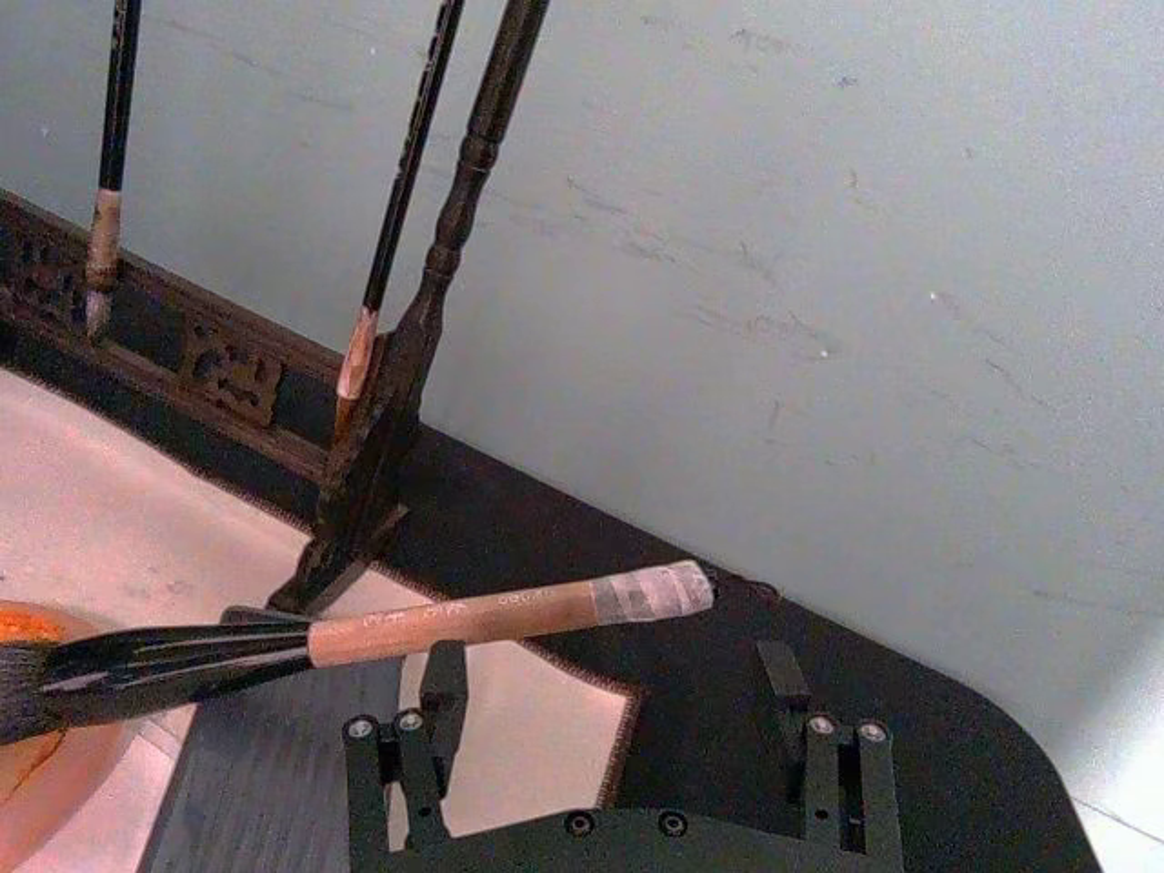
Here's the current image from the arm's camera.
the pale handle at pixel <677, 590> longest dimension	11.4 cm
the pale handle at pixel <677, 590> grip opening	1.3 cm
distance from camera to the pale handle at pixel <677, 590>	19.9 cm
